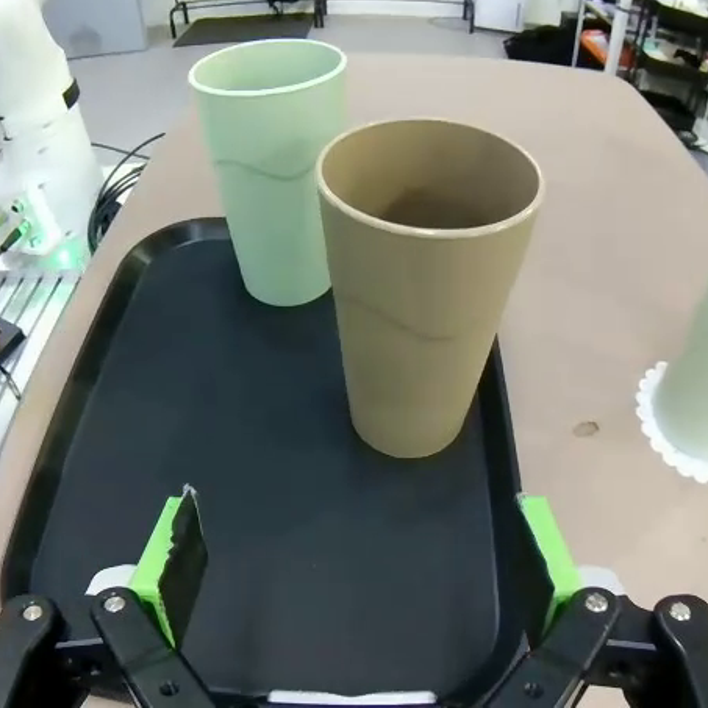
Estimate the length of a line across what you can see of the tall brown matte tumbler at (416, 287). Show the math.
True size ≈ 7.1 cm
Opposite edges: (335, 298), (515, 275)
Size in the image = √((515 - 335)² + (298 - 275)²) = 181 px
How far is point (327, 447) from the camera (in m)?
0.30
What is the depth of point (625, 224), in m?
0.44
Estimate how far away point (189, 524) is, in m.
0.13
